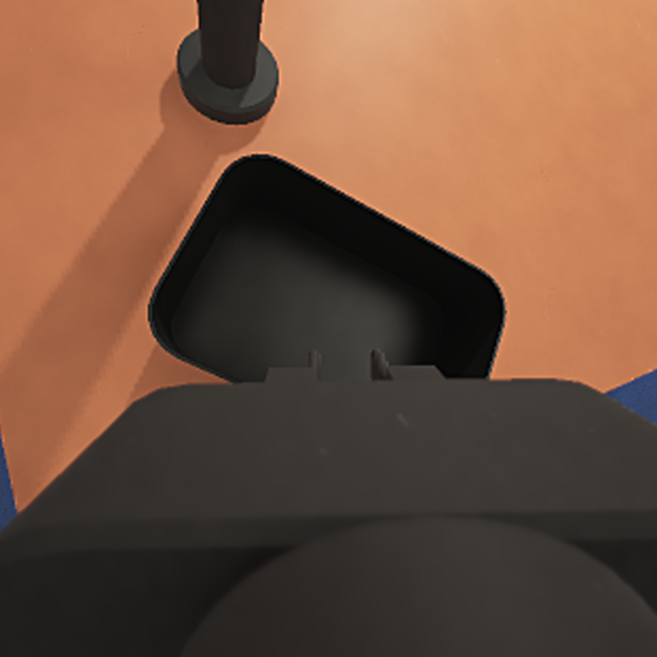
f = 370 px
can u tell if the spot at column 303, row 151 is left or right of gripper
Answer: left
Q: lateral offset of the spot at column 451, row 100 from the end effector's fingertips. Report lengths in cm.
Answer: Close to 14.1 cm to the right.
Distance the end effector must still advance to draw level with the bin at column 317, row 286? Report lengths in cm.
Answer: The bin at column 317, row 286 is 19.5 cm ahead.
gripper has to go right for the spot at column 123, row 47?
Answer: No.
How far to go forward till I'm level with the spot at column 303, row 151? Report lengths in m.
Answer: Something like 0.246 m.
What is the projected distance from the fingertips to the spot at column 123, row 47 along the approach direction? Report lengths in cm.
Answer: Approximately 23.8 cm.
